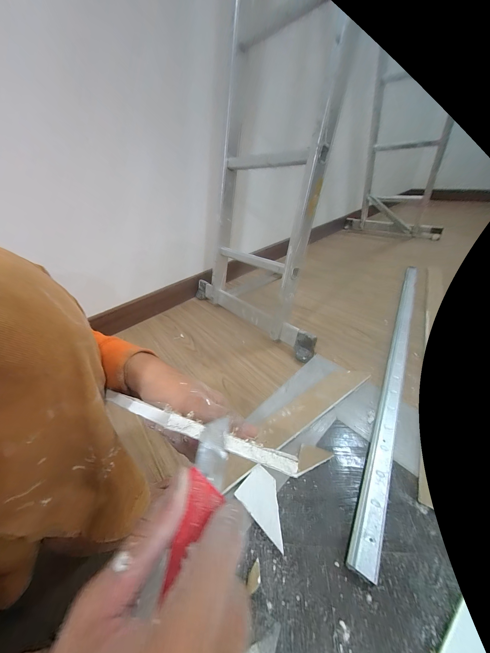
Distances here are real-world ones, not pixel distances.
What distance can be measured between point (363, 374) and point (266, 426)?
0.313 meters

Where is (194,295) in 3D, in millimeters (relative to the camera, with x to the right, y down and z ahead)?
(-258, -157, 1065)

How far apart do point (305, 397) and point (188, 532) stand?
474 mm

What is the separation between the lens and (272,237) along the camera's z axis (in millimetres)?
1205

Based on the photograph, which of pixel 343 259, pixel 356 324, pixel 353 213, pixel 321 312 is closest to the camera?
pixel 356 324

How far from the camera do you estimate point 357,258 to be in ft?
4.188

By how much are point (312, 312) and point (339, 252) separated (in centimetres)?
71.3

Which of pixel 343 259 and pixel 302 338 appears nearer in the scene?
pixel 302 338

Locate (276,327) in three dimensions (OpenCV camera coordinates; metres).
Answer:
(0.105, 0.005, 0.699)

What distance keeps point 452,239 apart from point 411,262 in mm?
561

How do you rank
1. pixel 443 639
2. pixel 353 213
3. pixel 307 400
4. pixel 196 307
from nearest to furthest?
pixel 443 639
pixel 307 400
pixel 196 307
pixel 353 213

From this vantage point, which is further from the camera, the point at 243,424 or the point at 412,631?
the point at 243,424

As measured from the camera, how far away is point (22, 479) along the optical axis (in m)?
0.164

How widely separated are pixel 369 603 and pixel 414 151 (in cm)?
185.3

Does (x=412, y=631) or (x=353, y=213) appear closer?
(x=412, y=631)

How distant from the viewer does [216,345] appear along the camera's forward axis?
771mm

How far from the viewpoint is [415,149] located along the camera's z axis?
1208mm

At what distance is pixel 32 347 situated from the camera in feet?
0.439

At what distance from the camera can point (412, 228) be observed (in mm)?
1405

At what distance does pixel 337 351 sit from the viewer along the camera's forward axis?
0.681m

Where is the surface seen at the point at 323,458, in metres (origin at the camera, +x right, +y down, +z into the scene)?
(0.164, 0.275, 0.437)

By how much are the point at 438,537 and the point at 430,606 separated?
88 millimetres

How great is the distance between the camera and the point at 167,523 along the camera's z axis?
11.1cm
